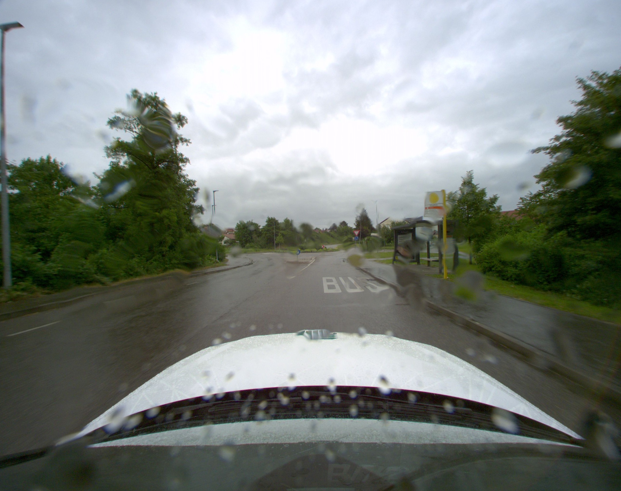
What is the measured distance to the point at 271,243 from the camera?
260 ft

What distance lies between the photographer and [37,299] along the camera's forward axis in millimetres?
7132

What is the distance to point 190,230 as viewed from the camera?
2705 centimetres

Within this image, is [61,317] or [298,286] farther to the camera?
[298,286]

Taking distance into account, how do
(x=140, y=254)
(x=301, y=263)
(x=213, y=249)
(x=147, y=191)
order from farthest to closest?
1. (x=213, y=249)
2. (x=301, y=263)
3. (x=147, y=191)
4. (x=140, y=254)

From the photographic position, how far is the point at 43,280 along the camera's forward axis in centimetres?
797

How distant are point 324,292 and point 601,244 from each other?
24.7 ft

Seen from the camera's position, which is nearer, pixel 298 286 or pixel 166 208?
pixel 298 286

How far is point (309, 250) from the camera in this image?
42.4m

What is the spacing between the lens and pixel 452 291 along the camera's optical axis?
6.79m

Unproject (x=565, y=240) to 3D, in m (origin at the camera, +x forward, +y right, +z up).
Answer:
(6.60, 7.12, 0.10)

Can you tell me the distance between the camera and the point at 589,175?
20.1 feet

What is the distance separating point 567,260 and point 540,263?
1019 millimetres

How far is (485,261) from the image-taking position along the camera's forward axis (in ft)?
36.7

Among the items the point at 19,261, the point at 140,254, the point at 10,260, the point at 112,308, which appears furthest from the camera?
the point at 140,254

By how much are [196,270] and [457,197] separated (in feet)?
69.2

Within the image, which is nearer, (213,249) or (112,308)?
(112,308)

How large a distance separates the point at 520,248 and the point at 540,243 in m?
1.53

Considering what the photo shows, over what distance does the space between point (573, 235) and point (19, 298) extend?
17.1 m

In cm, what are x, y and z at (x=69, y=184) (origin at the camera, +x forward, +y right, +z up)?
(2568, -2709, 649)

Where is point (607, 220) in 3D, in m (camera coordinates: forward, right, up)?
(5.76, 7.27, 0.57)

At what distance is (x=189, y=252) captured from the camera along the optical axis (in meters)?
17.4

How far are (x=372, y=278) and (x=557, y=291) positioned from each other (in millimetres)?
6715
